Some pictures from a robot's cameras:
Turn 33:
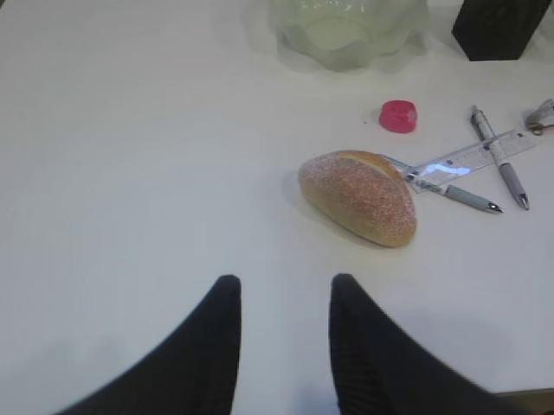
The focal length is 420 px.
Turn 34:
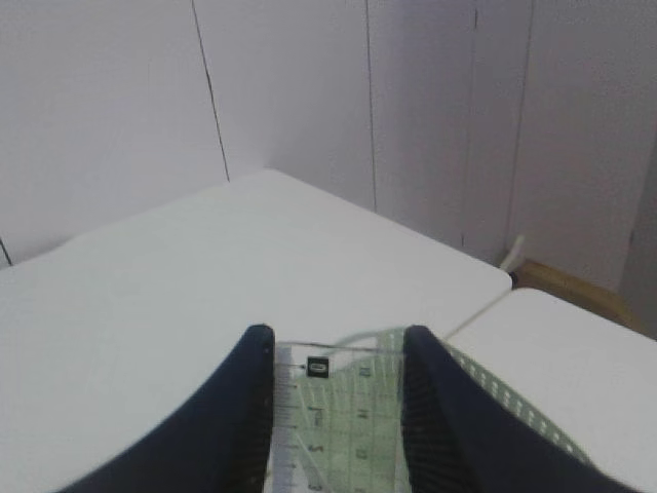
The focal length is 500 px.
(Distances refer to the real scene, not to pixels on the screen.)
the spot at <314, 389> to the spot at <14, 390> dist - 0.569 m
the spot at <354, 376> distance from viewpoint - 0.117 m
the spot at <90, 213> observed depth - 0.852 m
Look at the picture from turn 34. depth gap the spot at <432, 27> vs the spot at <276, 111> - 0.192 m
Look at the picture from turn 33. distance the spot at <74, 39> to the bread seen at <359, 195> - 0.439 m
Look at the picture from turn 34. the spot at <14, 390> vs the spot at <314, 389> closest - The spot at <314, 389>
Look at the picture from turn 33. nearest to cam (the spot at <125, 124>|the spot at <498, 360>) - The spot at <498, 360>
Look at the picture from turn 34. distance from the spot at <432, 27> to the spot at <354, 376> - 1.228 m
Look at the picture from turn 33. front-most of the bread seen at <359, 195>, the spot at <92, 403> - The spot at <92, 403>
